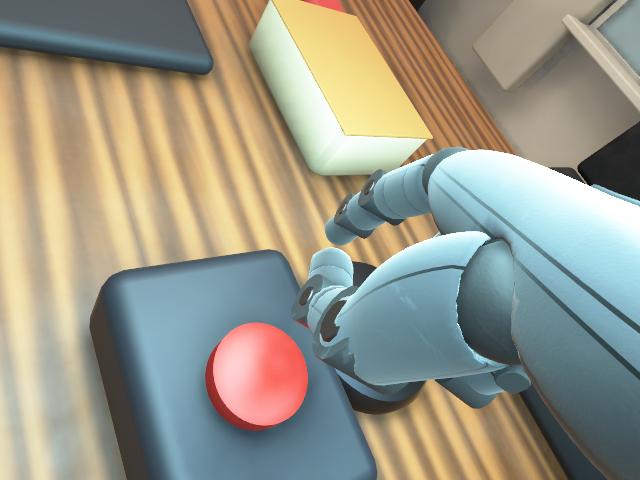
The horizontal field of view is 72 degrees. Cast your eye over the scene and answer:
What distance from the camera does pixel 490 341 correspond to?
82 mm

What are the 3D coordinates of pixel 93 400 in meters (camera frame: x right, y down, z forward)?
(-0.097, 0.069, 0.189)

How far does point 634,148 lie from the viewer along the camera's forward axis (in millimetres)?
1360

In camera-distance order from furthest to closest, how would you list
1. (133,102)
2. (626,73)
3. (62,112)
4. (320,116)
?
(626,73)
(320,116)
(133,102)
(62,112)

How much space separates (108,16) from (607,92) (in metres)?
2.395

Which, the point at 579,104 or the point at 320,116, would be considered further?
the point at 579,104

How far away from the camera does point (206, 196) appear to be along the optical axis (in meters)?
0.279

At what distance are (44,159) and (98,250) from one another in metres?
0.060

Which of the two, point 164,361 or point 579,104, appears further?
point 579,104

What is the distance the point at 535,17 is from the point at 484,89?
0.475 meters

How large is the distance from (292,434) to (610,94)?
246.5 centimetres

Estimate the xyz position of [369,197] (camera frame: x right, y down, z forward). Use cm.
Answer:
(1.9, -1.7, 17.3)

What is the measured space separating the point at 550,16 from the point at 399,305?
248.2cm

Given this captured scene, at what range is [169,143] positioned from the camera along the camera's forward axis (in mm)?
287

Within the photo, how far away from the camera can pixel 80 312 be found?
20.5 cm

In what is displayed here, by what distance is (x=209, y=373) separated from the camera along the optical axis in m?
0.165

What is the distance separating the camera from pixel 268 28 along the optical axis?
36.2 centimetres

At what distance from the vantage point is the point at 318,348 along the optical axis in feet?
0.397

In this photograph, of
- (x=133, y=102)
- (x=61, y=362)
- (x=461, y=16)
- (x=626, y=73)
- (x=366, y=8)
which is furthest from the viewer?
(x=461, y=16)

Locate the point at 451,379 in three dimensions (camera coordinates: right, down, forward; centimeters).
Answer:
(4.1, 4.4, 13.8)

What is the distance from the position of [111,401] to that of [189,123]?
194 mm

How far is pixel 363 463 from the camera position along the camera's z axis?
0.184m

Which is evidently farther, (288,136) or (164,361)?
(288,136)
